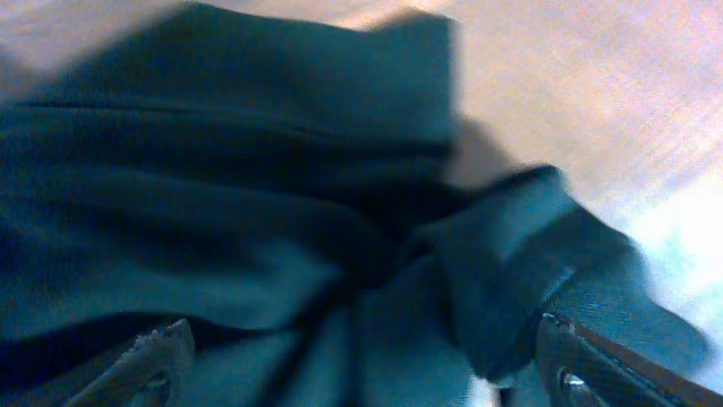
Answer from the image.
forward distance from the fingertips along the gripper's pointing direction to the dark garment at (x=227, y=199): 0.08 m
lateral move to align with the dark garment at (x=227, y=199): 0.06 m left
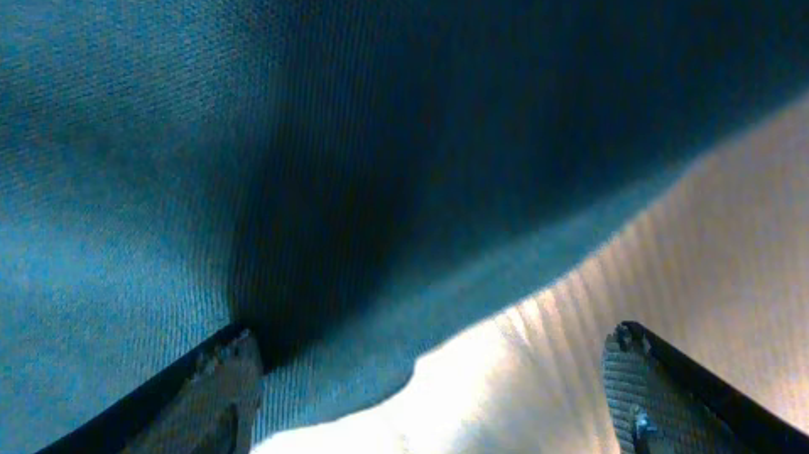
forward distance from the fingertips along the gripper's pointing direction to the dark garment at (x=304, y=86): 0.07 m
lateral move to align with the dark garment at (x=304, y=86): 0.04 m left
